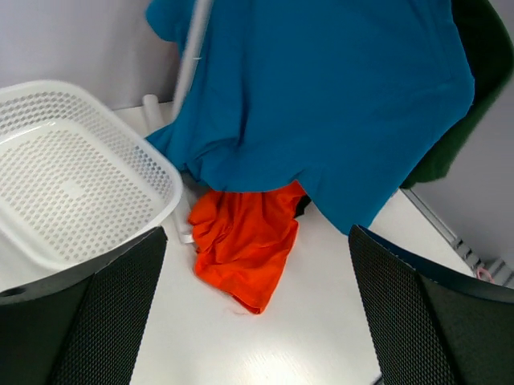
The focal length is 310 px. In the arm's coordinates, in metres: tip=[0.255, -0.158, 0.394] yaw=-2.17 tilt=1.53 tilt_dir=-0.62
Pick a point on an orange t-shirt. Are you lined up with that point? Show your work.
Orange t-shirt: at (240, 249)
Spot straight below the gripper: (183, 362)
Error right in the image ~ 0.074 m
Error up in the image ~ 0.181 m
Image right, in the arm's axes = (cos(yaw), sin(yaw)) = (cos(-2.17), sin(-2.17)) = (-0.564, -0.826)
Image up, in the arm's axes = (-sin(yaw), cos(yaw)) = (0.826, -0.564)
Move = error right * image right + error up * image up = 0.074 * (-0.564, -0.826) + 0.181 * (0.826, -0.564) = (0.108, -0.163) m
Target = tip + move = (0.255, -0.158) + (0.108, -0.163) = (0.363, -0.321) m
Distance to move = sqrt(0.108**2 + (-0.163)**2) = 0.196 m
Lined up (within 0.02 m)? 0.196 >= 0.02, so no
